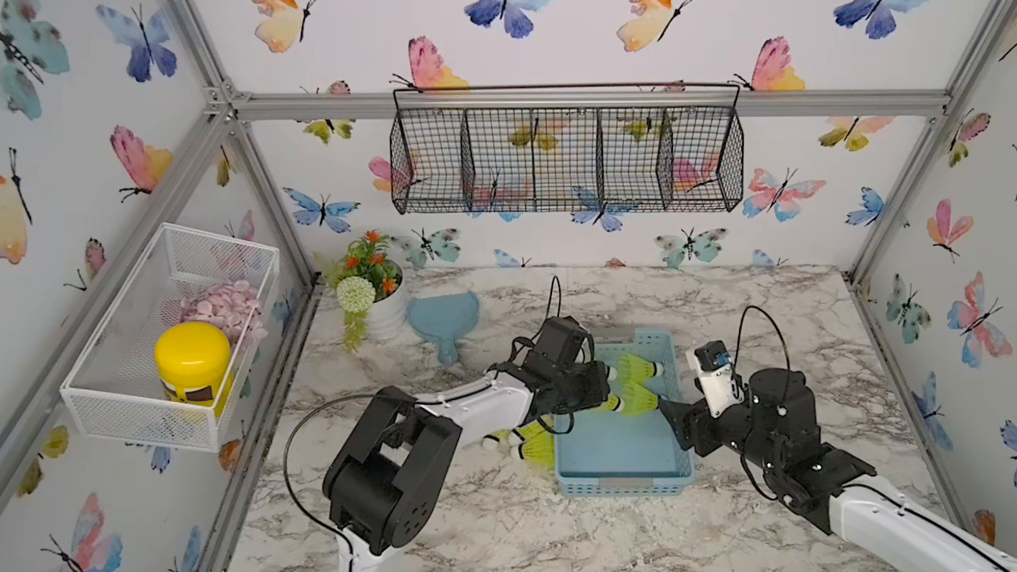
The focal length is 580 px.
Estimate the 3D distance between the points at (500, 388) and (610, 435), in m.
0.36
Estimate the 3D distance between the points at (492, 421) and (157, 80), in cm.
69.3
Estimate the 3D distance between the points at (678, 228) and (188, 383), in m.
0.90
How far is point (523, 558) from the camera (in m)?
0.87
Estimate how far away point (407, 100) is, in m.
0.94
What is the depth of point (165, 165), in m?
0.83
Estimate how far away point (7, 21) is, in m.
0.61
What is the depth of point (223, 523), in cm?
94.8
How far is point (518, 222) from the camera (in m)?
1.17
